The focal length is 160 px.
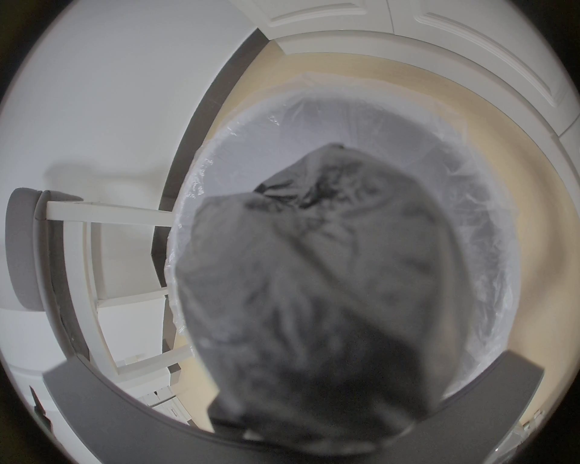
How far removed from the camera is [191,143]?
54.4 cm

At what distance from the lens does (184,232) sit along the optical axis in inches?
5.14

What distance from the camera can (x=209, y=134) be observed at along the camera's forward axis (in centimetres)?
55.1

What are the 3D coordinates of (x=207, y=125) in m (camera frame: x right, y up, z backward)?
(-0.355, 0.462, -0.540)

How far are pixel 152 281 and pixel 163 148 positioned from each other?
56.8 centimetres

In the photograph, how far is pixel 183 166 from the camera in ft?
1.891

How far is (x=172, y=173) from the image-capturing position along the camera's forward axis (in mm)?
555

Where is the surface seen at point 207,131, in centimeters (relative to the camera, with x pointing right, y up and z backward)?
(-35.9, 44.2, -55.9)

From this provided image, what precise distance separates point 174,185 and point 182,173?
0.065 meters

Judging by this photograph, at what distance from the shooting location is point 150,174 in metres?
0.487

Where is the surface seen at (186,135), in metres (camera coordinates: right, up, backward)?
(-0.425, 0.404, -0.508)

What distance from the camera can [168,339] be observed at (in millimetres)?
704

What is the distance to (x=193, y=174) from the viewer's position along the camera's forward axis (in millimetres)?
113

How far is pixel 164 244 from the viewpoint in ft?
2.288
